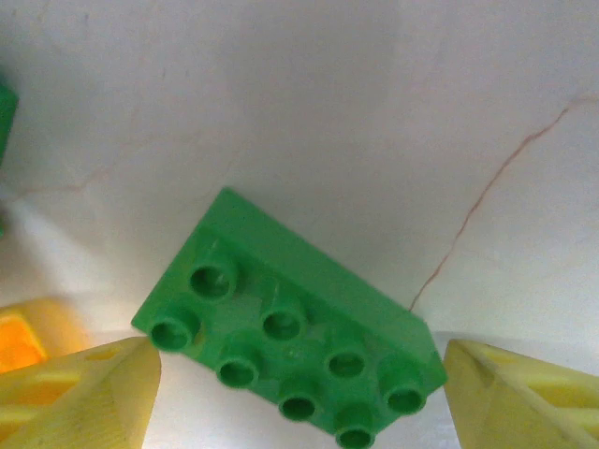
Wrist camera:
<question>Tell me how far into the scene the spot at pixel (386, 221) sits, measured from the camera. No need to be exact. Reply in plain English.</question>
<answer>Approximately 8 cm.</answer>
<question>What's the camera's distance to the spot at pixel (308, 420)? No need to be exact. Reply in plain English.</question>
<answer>Its depth is about 8 cm.</answer>
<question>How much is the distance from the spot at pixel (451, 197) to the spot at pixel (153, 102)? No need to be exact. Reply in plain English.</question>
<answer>That's roughly 7 cm.</answer>
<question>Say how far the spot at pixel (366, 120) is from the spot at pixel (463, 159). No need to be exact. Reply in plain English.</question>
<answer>roughly 2 cm</answer>
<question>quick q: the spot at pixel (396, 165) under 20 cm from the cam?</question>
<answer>Yes.</answer>
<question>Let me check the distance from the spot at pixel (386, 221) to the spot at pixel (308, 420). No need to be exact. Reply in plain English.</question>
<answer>It comes to 5 cm.</answer>
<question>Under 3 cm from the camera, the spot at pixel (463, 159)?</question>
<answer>No.</answer>
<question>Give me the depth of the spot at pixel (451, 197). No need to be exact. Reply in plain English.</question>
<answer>I'd say 8 cm.</answer>
